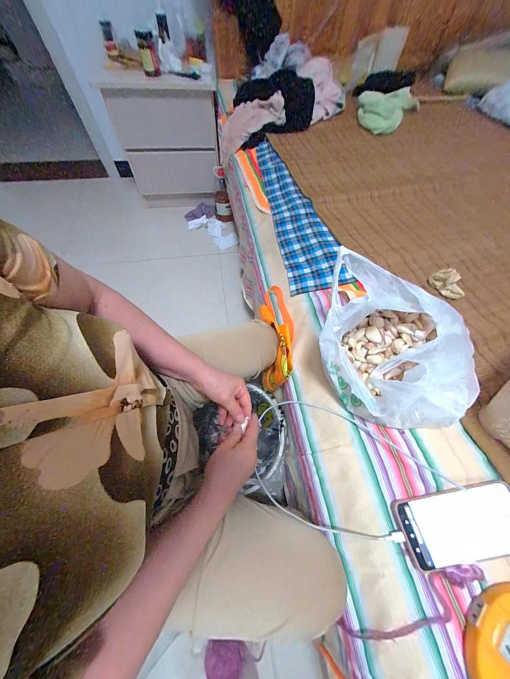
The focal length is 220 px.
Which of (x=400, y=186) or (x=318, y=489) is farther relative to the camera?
(x=400, y=186)

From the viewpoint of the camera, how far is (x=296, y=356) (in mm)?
469

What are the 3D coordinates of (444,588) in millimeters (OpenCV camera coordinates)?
(239, 315, 279)

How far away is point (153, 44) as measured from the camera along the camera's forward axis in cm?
115.4

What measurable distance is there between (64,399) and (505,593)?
1.735 ft

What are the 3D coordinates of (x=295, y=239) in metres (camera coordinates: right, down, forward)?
(0.107, -0.267, 0.587)

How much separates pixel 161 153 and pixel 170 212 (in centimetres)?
36.5

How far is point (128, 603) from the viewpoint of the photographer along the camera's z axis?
0.24m

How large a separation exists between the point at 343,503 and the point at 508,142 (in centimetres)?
145.1

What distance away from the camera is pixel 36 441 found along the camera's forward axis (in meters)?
0.16

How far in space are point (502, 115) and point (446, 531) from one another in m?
1.56

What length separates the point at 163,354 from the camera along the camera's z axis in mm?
354

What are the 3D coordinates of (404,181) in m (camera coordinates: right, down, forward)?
(0.476, -0.501, 0.702)

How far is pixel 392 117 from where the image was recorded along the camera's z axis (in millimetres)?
930

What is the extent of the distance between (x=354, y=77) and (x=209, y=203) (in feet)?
3.31

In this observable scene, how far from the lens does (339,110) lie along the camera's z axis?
42.20 inches

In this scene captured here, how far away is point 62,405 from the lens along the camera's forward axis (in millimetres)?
176

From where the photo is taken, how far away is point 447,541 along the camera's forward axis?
0.971 ft

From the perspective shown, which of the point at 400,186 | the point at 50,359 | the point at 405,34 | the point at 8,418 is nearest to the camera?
the point at 8,418

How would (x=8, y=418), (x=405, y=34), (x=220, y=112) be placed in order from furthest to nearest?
(x=220, y=112) > (x=405, y=34) > (x=8, y=418)

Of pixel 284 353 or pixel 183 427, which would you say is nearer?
pixel 183 427

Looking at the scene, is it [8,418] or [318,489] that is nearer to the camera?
[8,418]

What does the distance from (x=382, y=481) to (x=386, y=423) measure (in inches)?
3.38
